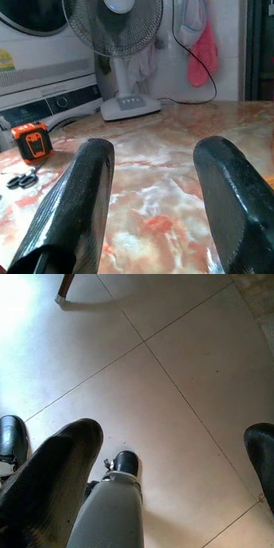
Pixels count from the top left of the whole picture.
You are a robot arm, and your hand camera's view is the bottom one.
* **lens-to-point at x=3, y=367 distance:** 25.1 inches
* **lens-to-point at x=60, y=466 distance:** 2.6 inches
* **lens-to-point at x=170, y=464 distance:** 25.2 inches
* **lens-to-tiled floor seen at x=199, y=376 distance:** 25.4 inches
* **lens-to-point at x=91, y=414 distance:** 25.2 inches
